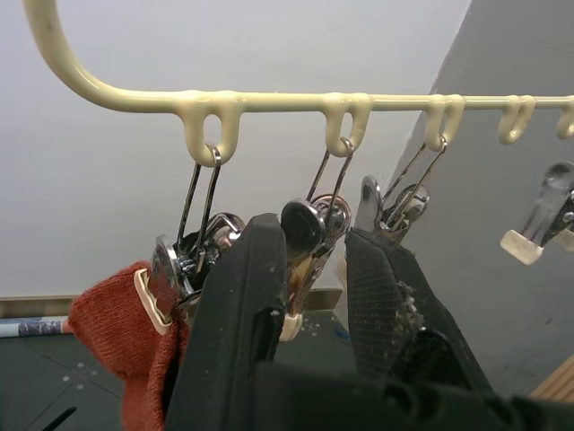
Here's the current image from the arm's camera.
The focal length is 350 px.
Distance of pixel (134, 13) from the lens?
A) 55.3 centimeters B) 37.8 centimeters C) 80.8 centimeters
A) 55.3 centimeters
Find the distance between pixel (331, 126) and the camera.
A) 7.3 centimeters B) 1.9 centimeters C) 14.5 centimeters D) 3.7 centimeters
C) 14.5 centimeters
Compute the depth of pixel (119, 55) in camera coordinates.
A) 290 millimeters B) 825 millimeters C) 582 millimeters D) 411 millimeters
C) 582 millimeters
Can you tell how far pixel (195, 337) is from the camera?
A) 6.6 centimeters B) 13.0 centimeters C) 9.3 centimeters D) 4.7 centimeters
A) 6.6 centimeters
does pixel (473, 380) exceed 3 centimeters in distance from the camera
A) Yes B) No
A) Yes
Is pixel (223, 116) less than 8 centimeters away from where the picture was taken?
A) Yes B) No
B) No
